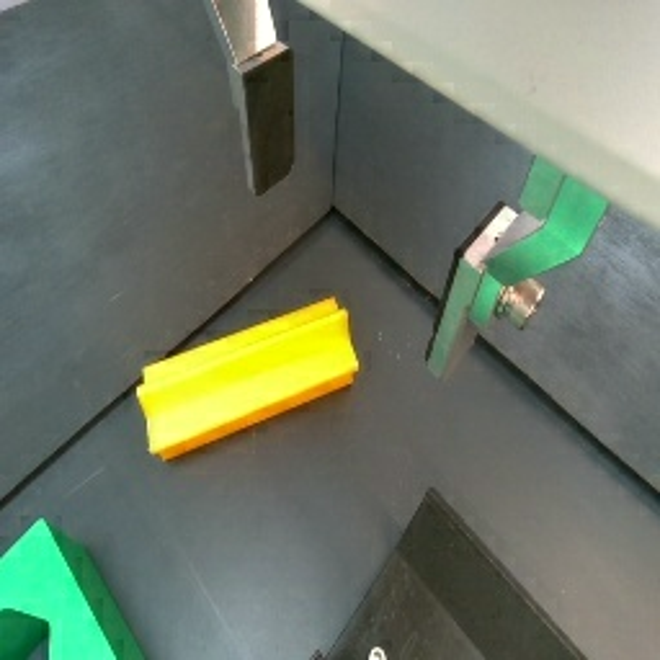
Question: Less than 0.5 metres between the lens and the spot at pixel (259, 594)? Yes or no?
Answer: yes

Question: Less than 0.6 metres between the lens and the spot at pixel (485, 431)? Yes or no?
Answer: yes

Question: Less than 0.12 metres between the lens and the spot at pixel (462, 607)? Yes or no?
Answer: no

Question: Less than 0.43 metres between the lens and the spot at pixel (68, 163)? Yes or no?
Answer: yes

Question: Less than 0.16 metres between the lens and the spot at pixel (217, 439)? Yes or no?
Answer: no

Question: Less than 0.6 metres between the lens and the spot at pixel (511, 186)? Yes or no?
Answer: yes

